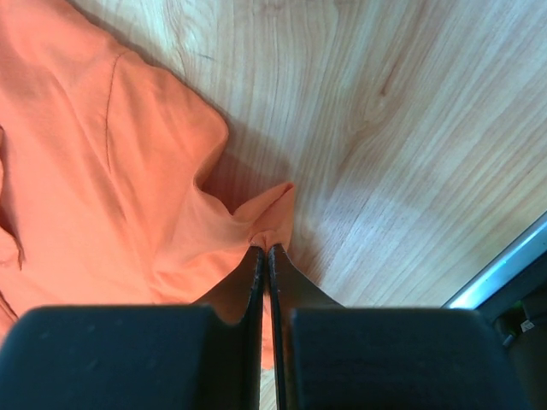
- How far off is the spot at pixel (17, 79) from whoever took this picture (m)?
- It's 0.148 m away.
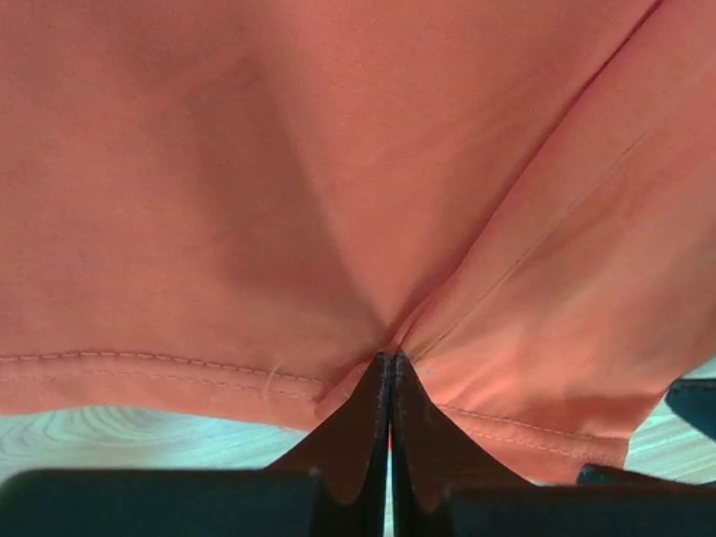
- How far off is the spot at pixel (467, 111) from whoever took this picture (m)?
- It's 0.108 m away.
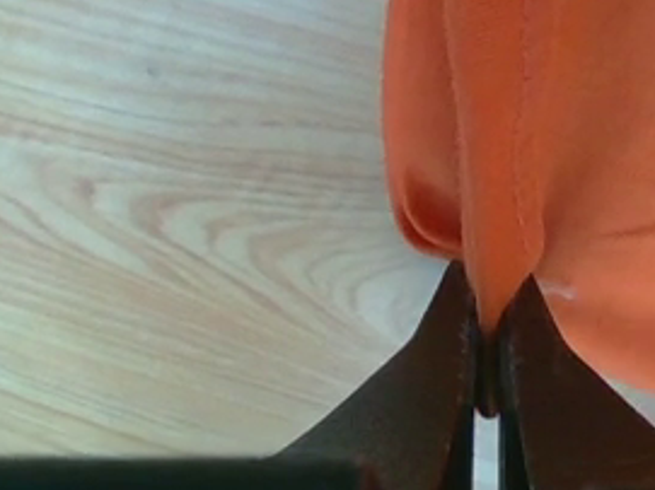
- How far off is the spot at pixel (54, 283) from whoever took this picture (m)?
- It's 0.175 m away.
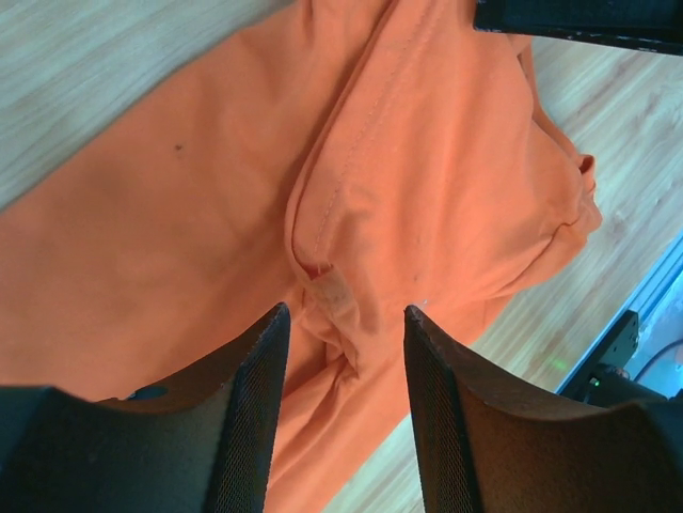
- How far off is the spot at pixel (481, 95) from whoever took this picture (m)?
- It's 0.190 m away.
